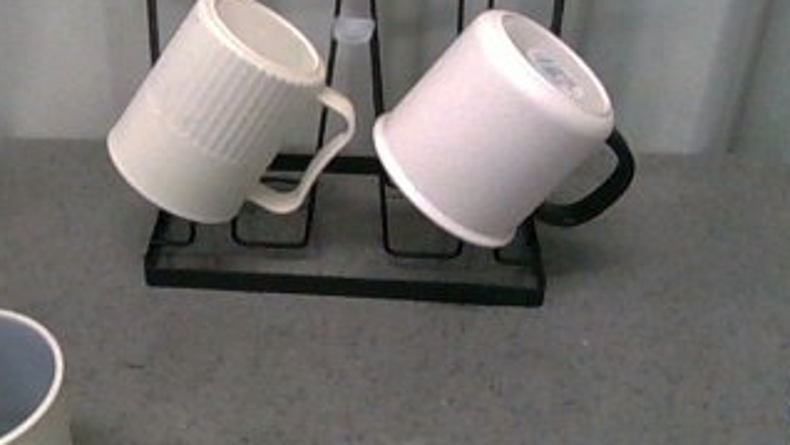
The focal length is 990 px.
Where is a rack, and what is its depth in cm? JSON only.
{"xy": [316, 252], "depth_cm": 59.1}
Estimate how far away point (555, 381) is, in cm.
50.2
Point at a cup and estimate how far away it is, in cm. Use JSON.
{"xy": [239, 78], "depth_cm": 47.6}
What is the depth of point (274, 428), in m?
0.47
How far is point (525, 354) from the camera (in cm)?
51.8
